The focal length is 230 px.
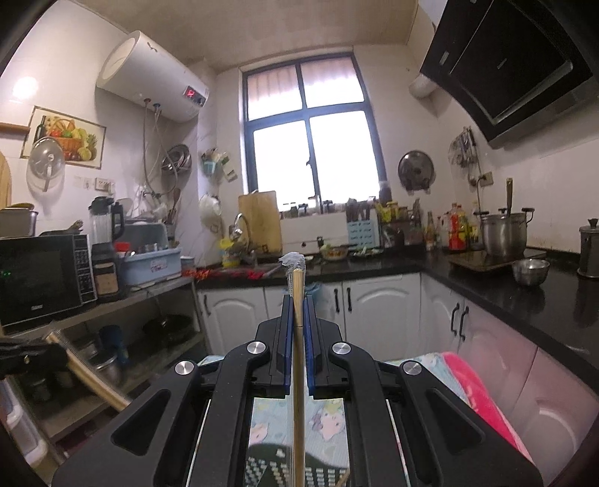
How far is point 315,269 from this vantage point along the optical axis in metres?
1.268

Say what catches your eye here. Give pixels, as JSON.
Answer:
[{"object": "microwave", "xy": [41, 277]}]

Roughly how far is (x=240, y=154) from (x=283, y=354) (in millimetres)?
1921

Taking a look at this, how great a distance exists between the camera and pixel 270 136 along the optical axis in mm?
1851

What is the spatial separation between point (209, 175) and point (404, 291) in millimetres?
1590

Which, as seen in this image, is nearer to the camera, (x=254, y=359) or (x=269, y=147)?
(x=254, y=359)

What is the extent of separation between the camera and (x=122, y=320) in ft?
3.281

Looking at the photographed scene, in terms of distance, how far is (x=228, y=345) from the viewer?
127.0 cm

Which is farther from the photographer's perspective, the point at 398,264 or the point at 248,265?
the point at 248,265

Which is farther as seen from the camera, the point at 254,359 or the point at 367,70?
the point at 367,70

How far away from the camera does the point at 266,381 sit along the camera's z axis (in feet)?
0.210

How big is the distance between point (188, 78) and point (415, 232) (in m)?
1.904

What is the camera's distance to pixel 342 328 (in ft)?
3.721

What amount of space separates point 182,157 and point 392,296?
1587mm

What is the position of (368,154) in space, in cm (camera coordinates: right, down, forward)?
(56.8, -73.1, 168.5)

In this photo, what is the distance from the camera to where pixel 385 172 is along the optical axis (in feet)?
5.244

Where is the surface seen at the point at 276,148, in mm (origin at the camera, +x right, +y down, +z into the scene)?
(-187, -831, 1844)

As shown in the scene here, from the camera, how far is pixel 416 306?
3.433ft
